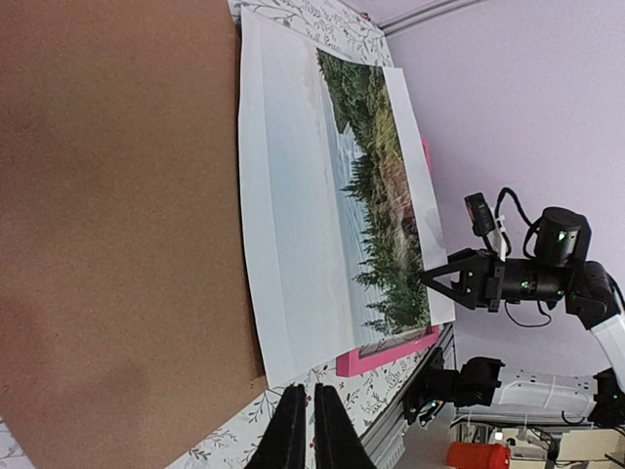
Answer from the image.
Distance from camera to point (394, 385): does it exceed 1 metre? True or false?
False.
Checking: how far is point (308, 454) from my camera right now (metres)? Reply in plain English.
The distance from the camera to point (308, 454) is 0.322 metres.
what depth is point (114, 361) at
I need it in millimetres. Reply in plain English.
The distance between the lens and point (114, 361) is 190 millimetres.
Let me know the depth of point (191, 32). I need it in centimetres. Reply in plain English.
Point (191, 32) is at a depth of 27.0 centimetres.
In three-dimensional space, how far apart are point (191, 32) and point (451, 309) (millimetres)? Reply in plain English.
Between point (191, 32) and point (451, 309), the distance is 466 millimetres.
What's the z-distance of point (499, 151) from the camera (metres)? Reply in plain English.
The camera is separated from point (499, 151) by 0.620 metres.
